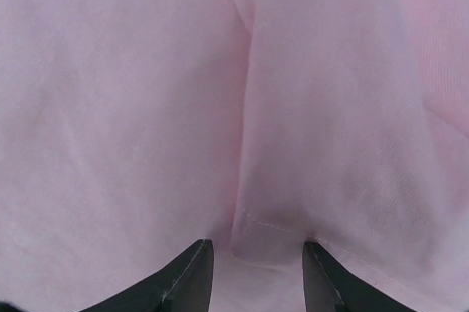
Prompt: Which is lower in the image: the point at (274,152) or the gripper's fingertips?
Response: the gripper's fingertips

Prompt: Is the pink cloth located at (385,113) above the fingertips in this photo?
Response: yes

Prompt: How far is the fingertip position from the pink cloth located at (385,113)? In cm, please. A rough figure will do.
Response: 7

